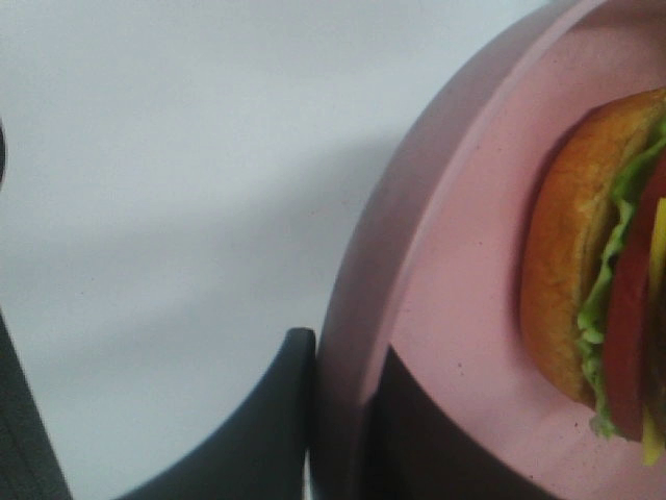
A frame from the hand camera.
How far away does the surface at (540, 110) sit from the point where this was shot?
[1] 14.2 centimetres
[2] 23.1 centimetres
1
Given the surface at (41, 109) and the surface at (365, 264), return the one farther from the camera.
[1] the surface at (365, 264)
[2] the surface at (41, 109)
2
Which has the lower depth value, the surface at (365, 385) or the surface at (546, 285)?
[1] the surface at (546, 285)
[2] the surface at (365, 385)
2
From the camera's point of view, is the surface at (405, 405) more than 4 centimetres away?
[1] No
[2] Yes
2
